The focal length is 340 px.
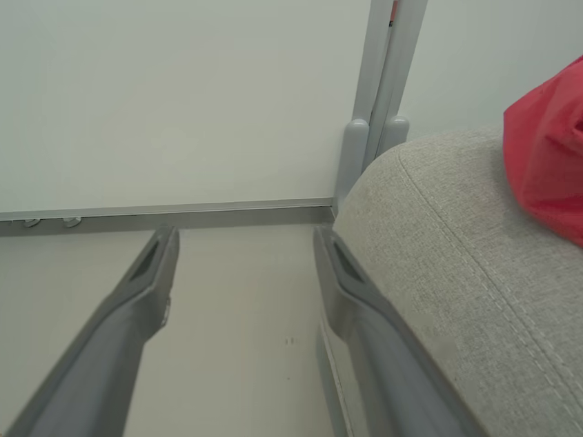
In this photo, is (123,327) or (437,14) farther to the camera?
(437,14)

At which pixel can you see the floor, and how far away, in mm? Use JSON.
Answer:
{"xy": [234, 347], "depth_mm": 505}

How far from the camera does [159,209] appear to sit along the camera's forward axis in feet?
2.069

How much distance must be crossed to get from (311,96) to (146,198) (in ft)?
1.146

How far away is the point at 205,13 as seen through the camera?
442mm

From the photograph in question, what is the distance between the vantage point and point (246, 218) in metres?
0.728

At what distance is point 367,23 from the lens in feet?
1.619

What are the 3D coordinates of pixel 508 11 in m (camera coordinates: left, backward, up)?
(-0.310, -0.519, 0.299)

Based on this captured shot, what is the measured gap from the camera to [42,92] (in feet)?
1.497

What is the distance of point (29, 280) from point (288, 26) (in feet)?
2.042

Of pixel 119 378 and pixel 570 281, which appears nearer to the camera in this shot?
pixel 119 378

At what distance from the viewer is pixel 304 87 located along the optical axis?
20.99 inches

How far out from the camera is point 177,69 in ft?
1.569

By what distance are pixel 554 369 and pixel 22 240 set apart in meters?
0.820

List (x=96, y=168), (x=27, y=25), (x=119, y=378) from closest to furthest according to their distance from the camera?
1. (x=119, y=378)
2. (x=27, y=25)
3. (x=96, y=168)

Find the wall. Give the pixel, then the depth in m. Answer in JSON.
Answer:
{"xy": [103, 86], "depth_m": 0.471}

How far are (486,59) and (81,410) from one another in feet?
2.188

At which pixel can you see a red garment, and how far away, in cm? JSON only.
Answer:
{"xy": [572, 182], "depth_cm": 18.4}

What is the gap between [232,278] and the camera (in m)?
0.602

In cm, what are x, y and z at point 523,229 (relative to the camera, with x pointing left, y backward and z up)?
(-13.2, -21.7, -0.6)
